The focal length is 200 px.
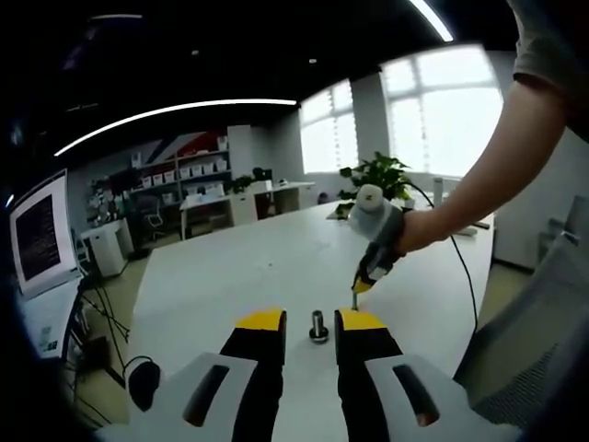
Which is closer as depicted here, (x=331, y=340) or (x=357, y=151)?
(x=331, y=340)

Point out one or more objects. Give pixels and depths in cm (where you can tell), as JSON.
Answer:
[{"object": "lit monitor", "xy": [39, 235]}, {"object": "stud", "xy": [318, 326], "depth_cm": 30.4}]

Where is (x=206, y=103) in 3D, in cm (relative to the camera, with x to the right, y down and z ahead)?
(-210.0, -252.8, 307.3)

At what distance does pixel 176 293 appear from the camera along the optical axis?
1.554 ft

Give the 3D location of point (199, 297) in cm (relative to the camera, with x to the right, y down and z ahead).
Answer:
(-30.3, 20.4, 45.8)

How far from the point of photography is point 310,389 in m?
0.218

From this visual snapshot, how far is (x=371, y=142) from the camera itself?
9.353ft

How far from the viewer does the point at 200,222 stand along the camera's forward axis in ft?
13.917

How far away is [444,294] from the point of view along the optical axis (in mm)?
372

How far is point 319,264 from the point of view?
1.995ft

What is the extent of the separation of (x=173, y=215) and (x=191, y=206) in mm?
2472

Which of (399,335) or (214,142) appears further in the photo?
(214,142)

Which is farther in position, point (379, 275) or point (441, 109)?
point (441, 109)

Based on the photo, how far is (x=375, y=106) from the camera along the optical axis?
2.565 meters

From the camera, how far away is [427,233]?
0.240m

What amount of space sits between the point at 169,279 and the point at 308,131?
14.842 feet

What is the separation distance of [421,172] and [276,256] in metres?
2.493

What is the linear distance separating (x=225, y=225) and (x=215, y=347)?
369.6cm
